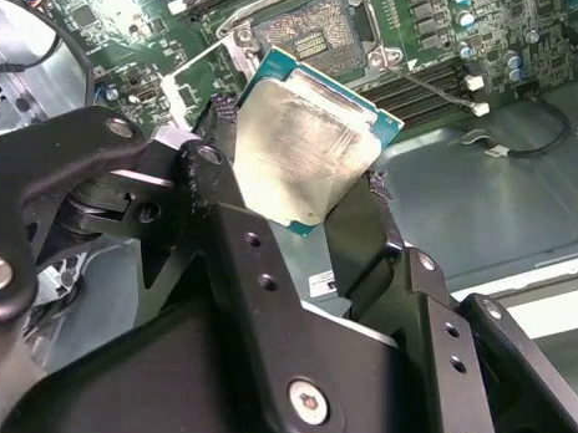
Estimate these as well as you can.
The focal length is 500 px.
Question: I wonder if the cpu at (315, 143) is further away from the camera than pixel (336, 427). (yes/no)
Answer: yes

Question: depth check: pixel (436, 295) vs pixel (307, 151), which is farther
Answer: pixel (307, 151)

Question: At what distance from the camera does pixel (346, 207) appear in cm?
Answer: roughly 15cm

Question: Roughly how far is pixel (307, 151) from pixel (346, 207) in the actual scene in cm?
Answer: roughly 2cm

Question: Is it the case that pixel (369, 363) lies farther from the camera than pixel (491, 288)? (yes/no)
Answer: no

